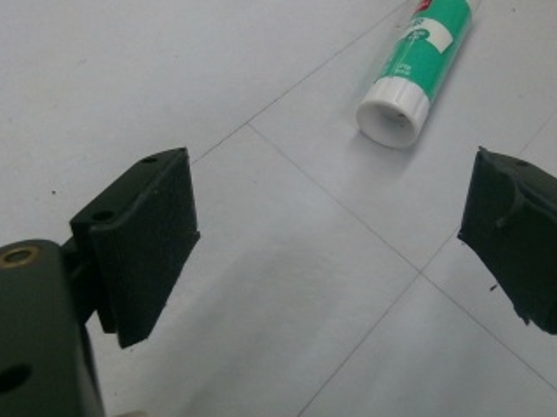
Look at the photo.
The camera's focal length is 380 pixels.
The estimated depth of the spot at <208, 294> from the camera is 13.3 centimetres.
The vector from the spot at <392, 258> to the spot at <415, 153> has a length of 4.6 centimetres.
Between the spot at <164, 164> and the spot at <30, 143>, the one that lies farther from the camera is the spot at <30, 143>.
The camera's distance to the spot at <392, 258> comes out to 13.6 centimetres.
